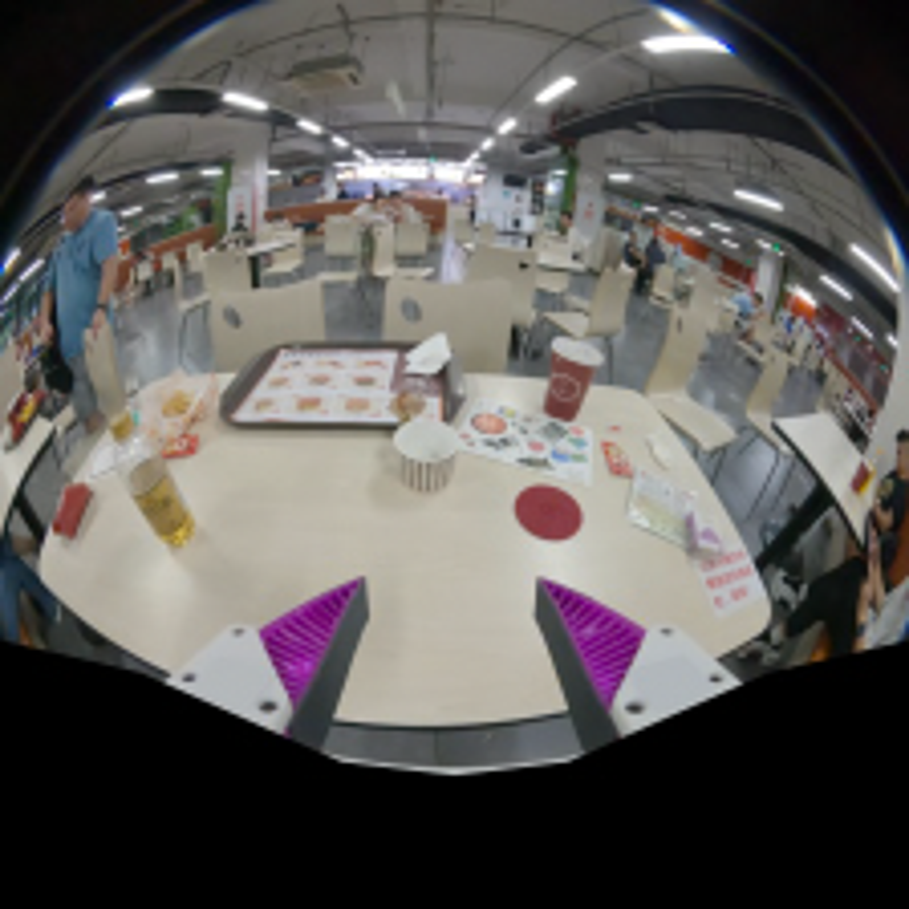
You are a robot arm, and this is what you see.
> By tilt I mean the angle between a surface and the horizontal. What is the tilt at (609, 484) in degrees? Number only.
0
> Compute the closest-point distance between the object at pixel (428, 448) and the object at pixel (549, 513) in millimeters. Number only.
84
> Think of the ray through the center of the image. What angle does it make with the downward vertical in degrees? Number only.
48
